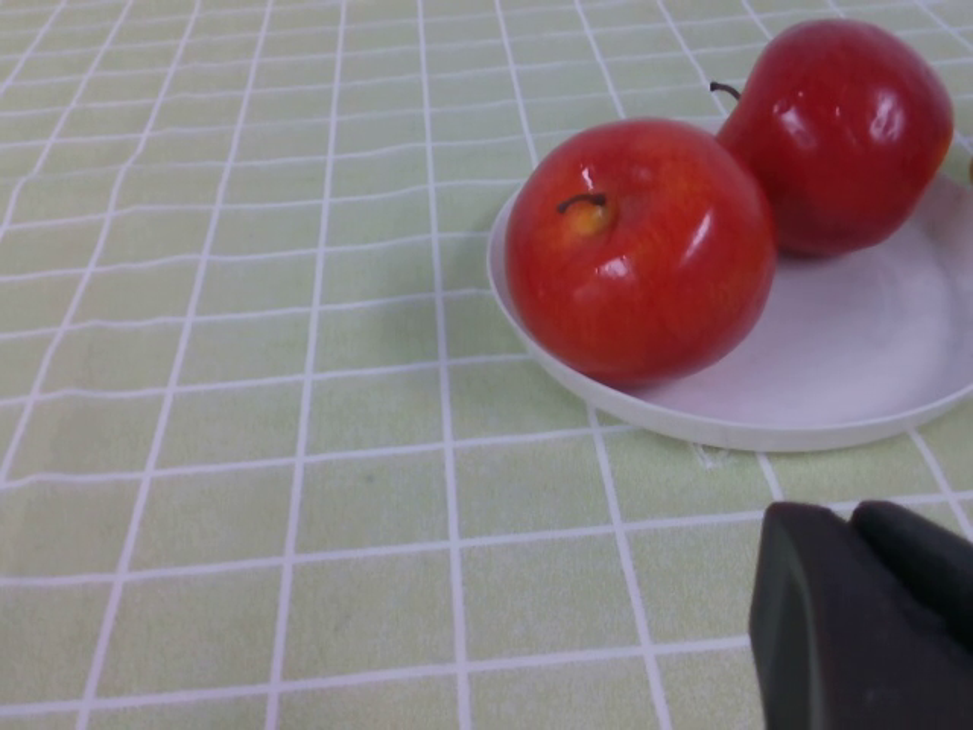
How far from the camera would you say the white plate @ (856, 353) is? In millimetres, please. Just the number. 316
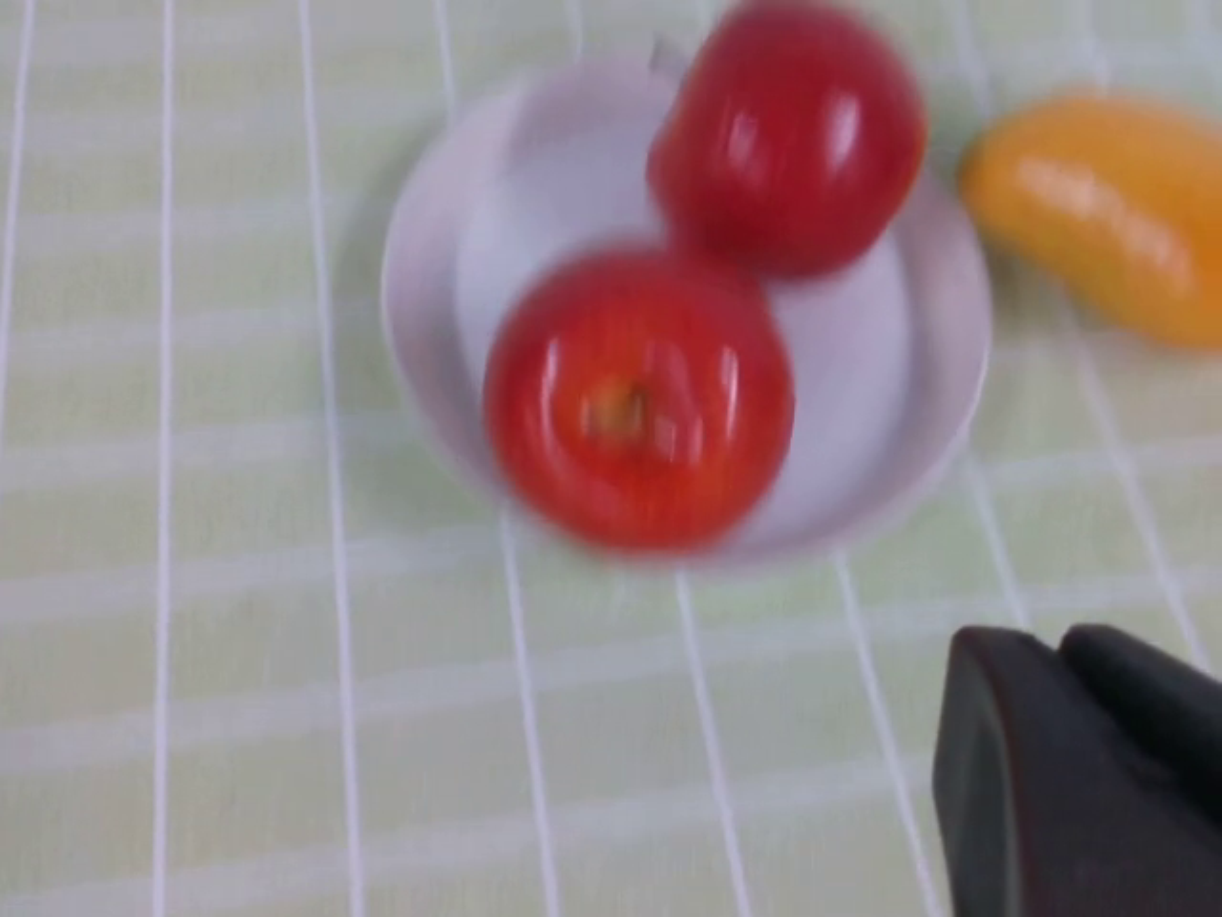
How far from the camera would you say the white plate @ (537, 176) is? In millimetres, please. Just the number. 398
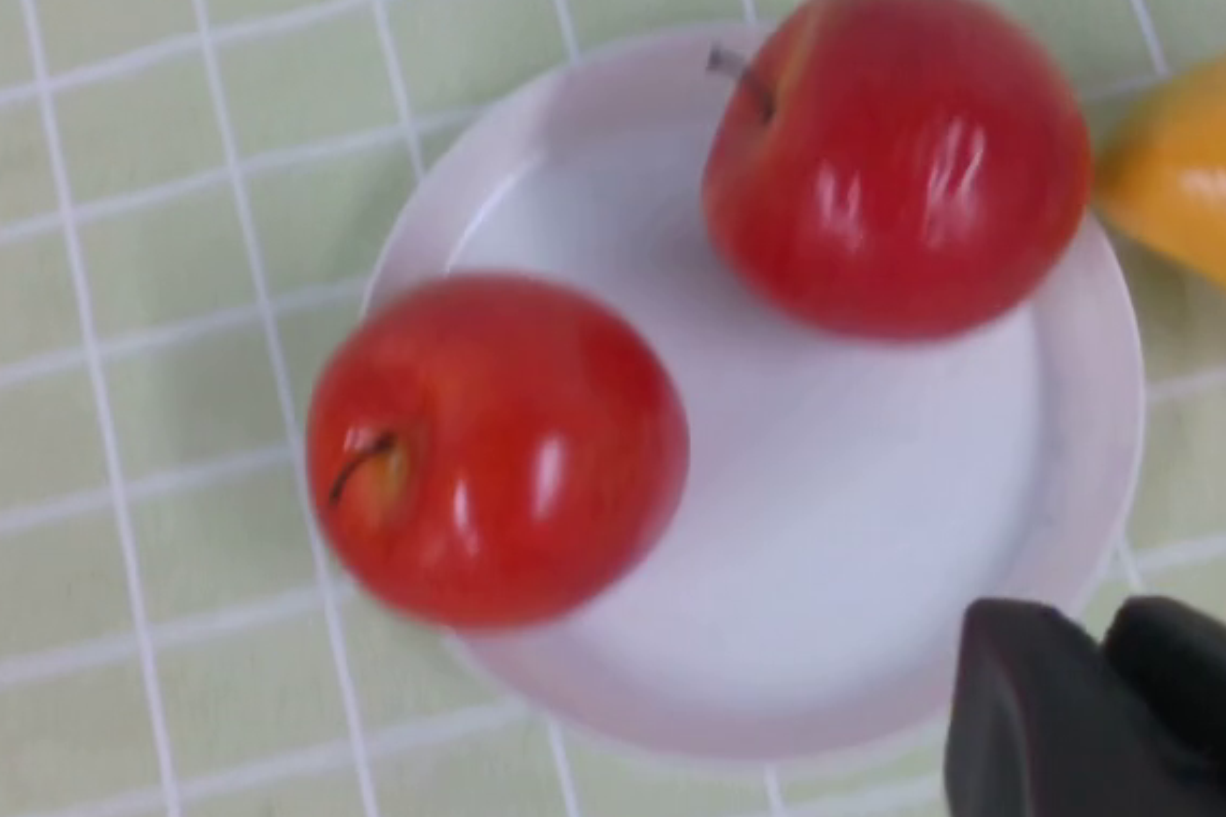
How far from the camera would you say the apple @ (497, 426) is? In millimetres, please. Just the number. 257
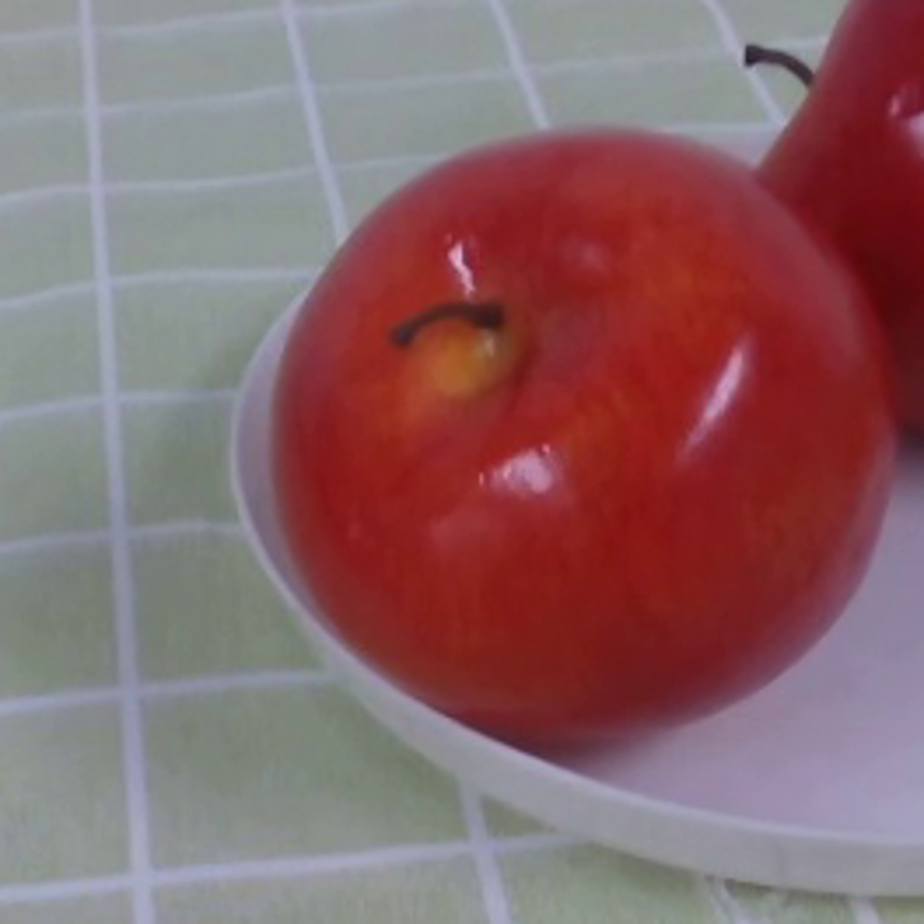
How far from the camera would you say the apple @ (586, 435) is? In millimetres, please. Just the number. 263
